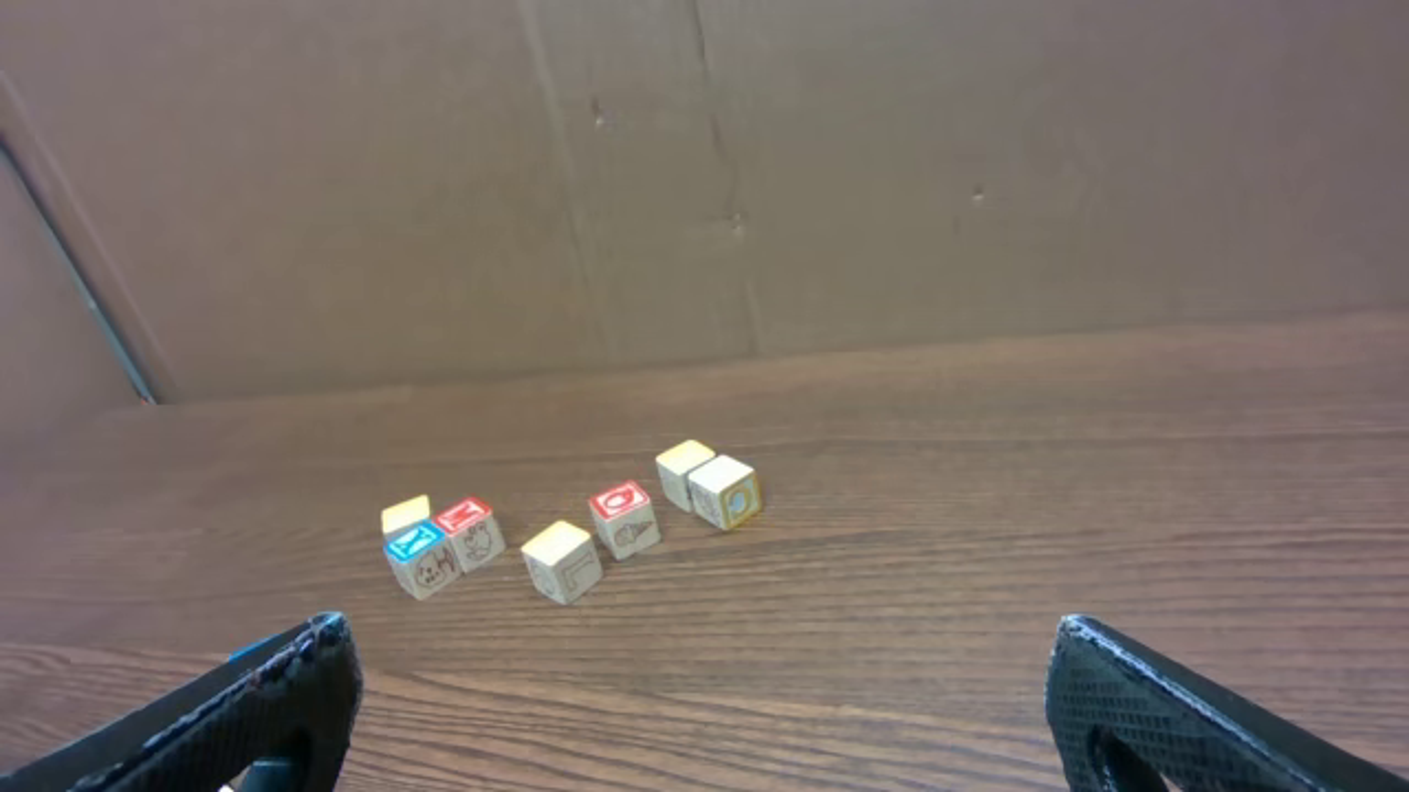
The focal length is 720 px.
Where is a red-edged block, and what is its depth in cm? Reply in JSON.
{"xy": [467, 520], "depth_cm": 44.1}
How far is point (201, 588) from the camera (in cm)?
48.8
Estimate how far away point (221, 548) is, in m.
0.53
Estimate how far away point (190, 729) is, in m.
0.07
